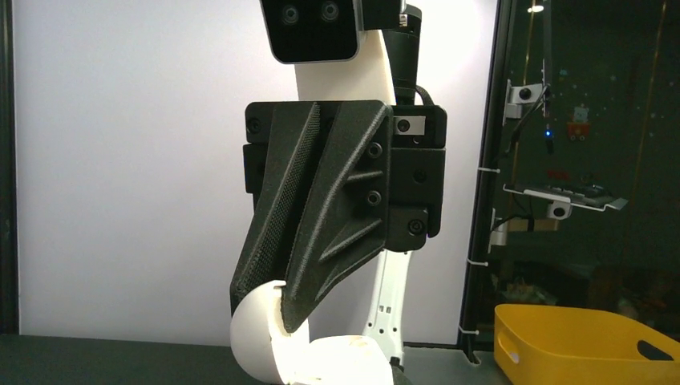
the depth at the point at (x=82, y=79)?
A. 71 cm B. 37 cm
A
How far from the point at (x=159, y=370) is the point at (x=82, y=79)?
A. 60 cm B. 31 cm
A
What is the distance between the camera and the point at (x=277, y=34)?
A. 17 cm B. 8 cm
A
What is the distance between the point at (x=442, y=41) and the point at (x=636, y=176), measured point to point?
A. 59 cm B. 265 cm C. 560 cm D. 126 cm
B
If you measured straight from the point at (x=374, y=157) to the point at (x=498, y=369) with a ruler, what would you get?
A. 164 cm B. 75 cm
B
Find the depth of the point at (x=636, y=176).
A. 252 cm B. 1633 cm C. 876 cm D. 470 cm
A
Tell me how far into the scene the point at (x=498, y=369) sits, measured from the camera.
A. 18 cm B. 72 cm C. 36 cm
B
